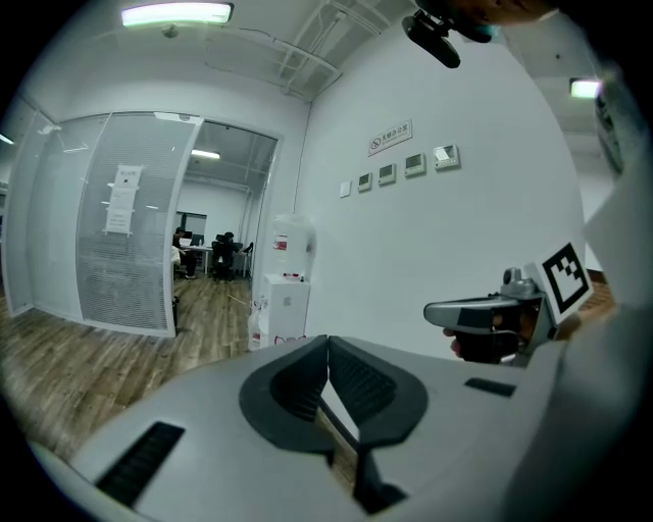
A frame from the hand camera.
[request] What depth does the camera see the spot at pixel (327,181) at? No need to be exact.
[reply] About 1045 mm
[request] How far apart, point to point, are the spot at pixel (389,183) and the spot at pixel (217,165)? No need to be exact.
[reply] About 4279 mm
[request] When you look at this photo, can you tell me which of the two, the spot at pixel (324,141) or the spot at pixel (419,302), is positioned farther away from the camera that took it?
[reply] The spot at pixel (324,141)
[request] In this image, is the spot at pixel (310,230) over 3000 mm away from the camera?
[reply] No
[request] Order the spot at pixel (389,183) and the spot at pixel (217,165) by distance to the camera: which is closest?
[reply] The spot at pixel (389,183)
